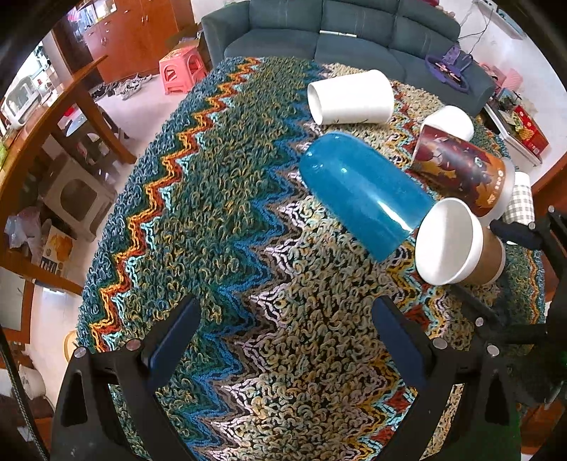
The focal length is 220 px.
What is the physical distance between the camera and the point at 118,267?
16.3cm

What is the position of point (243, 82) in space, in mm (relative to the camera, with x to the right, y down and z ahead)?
(-65, -244, 276)

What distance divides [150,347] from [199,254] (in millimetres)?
112

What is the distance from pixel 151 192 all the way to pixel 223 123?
11.7 centimetres

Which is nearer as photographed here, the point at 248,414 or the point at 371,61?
the point at 248,414

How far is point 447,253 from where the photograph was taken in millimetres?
137

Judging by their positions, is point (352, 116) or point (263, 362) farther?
point (352, 116)

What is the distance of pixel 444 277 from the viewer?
5.34 inches

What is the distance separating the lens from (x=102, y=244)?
169mm

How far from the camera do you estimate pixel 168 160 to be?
0.697ft

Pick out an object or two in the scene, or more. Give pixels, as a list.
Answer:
- sofa [337,32]

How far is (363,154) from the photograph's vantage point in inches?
5.61

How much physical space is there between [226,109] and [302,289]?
24.0cm

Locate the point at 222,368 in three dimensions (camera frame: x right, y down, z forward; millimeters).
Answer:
(-47, 99, 139)

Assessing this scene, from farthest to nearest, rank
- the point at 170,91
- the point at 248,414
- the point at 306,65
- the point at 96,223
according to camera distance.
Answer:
the point at 170,91
the point at 96,223
the point at 306,65
the point at 248,414

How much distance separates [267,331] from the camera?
0.496ft

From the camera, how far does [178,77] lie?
3.851ft

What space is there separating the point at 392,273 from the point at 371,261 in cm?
2.2
